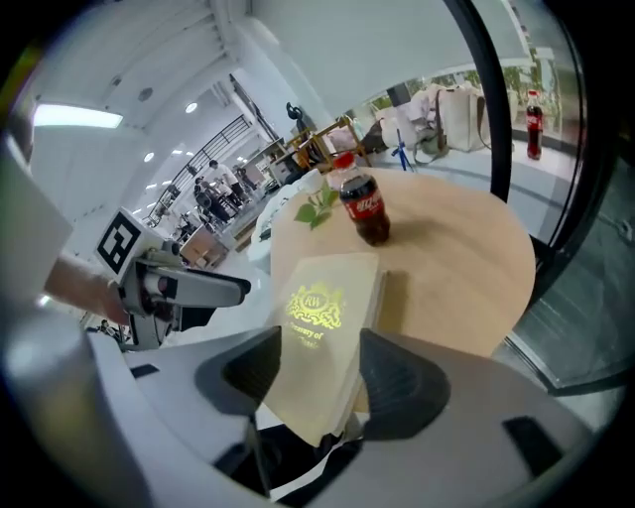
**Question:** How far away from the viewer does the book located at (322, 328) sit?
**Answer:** 0.162 m

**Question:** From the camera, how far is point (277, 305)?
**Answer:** 0.233 m

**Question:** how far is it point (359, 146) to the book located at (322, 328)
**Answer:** 1.063 m

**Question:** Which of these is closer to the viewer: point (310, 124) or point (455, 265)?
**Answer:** Point (455, 265)

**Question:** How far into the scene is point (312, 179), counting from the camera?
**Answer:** 0.628 m

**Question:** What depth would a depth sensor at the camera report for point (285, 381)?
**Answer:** 0.144 m

